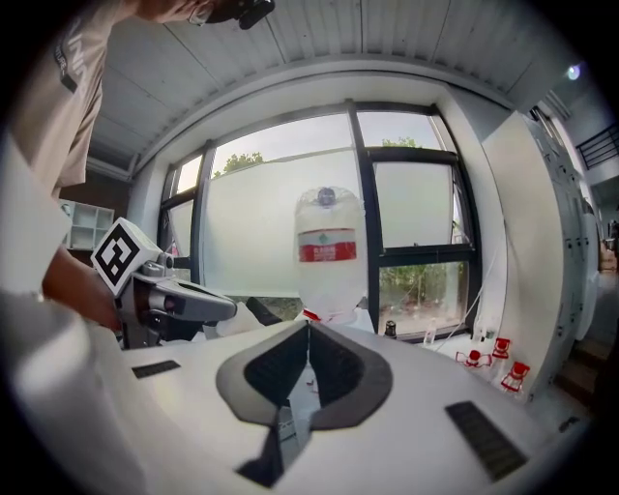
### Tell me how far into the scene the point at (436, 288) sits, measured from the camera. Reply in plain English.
The distance between the camera and the point at (436, 288) comes out to 1.00 m.

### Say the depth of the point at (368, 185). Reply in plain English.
Looking through the camera, the point at (368, 185) is about 0.98 m away.

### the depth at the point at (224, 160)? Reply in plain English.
The estimated depth of the point at (224, 160) from the camera is 1.37 m.

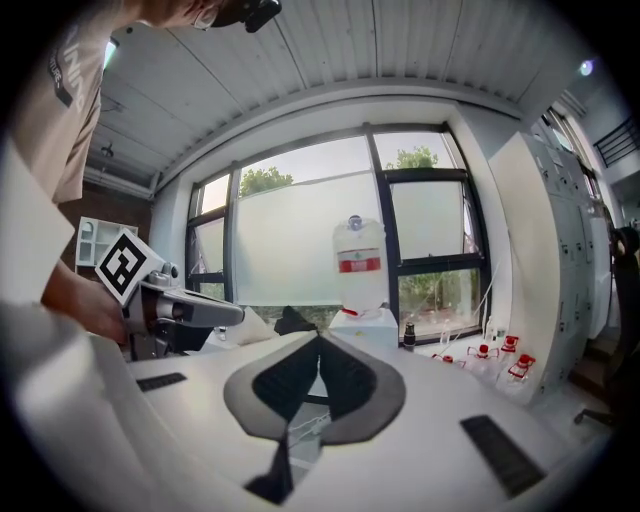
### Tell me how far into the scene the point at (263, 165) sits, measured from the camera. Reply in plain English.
The distance between the camera and the point at (263, 165) comes out to 1.62 m.

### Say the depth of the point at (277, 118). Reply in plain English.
Looking through the camera, the point at (277, 118) is about 1.21 m away.

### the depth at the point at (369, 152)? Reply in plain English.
The estimated depth of the point at (369, 152) from the camera is 1.26 m.

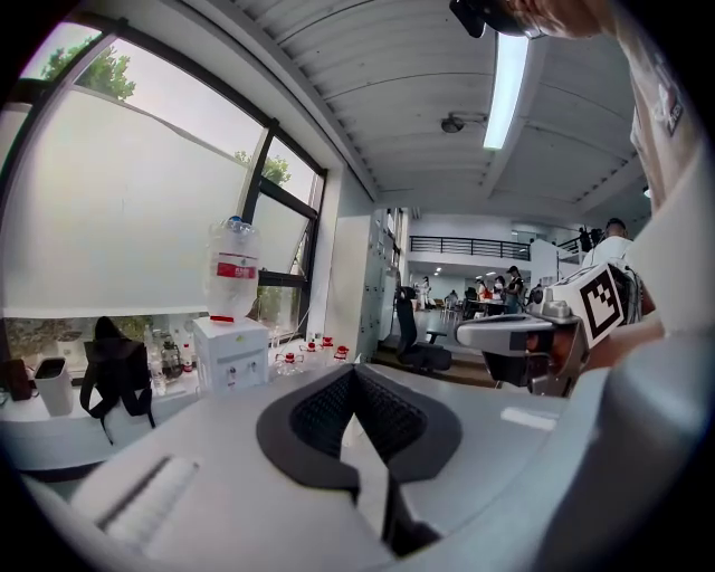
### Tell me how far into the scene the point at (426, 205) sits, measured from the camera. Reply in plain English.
The distance between the camera and the point at (426, 205) comes out to 2.65 m.

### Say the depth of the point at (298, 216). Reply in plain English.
Looking through the camera, the point at (298, 216) is about 1.81 m away.

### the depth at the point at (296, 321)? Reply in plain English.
The estimated depth of the point at (296, 321) from the camera is 2.01 m.

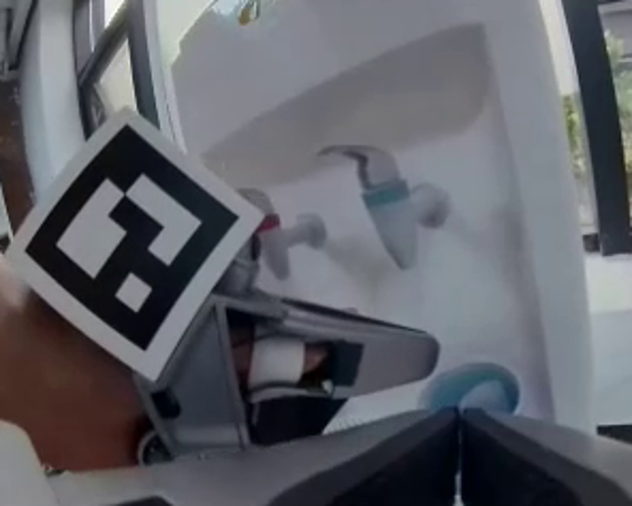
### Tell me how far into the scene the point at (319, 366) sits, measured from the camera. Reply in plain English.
The distance between the camera and the point at (319, 366) comes out to 0.15 m.

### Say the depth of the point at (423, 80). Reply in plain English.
Looking through the camera, the point at (423, 80) is about 0.15 m away.

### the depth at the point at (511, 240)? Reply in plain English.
The estimated depth of the point at (511, 240) from the camera is 0.16 m.

